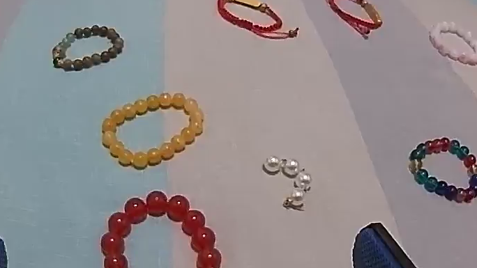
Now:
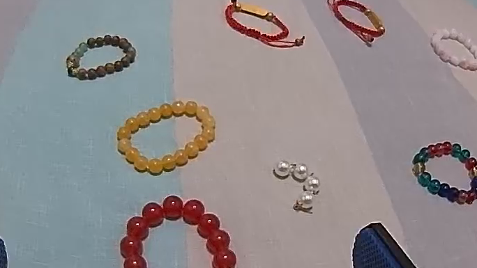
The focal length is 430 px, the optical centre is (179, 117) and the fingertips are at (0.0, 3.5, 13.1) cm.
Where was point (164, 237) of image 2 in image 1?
[147, 234]
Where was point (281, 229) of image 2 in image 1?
[270, 227]
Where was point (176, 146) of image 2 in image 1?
[162, 139]
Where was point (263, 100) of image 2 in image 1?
[254, 93]
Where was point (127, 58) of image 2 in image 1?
[115, 49]
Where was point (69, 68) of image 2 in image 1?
[55, 59]
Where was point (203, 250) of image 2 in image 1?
[188, 248]
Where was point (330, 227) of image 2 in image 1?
[323, 225]
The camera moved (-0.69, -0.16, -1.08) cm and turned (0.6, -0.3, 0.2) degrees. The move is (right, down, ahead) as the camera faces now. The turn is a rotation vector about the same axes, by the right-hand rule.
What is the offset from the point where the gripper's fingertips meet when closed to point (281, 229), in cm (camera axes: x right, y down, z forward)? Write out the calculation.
Match in image 1: (270, 227)
Lens distortion: small
Without the rotation = (270, 227) rotated by (-0.6, 0.3, -0.2) degrees = (273, 232)
Disparity in x = 273 - 281 = -8 px, too small to triangulate
Estimated depth ~ 26.4 cm
Right of the camera ~ 6.5 cm
Down from the camera ~ 7.2 cm
Offset = (right, down, depth) - fingertips = (6.5, 7.2, 26.4) - (0.0, 3.5, 13.1) = (6.5, 3.7, 13.3) cm
Between the fingers? no
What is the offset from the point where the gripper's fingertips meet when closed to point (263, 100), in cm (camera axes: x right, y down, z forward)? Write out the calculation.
Match in image 1: (254, 93)
Lens distortion: small
Without the rotation = (254, 93) rotated by (-0.6, 0.3, -0.2) degrees = (256, 97)
Disparity in x = 256 - 263 = -7 px, too small to triangulate
Estimated depth ~ 34.5 cm
Right of the camera = (x - centre x) * depth / focal length = (263 - 179) * 34.5 / 430 = 6.7 cm
Down from the camera = (y - centre y) * depth / focal length = (100 - 117) * 34.5 / 430 = -1.4 cm
Offset = (right, down, depth) - fingertips = (6.7, -1.4, 34.5) - (0.0, 3.5, 13.1) = (6.7, -4.9, 21.4) cm
Between the fingers? no
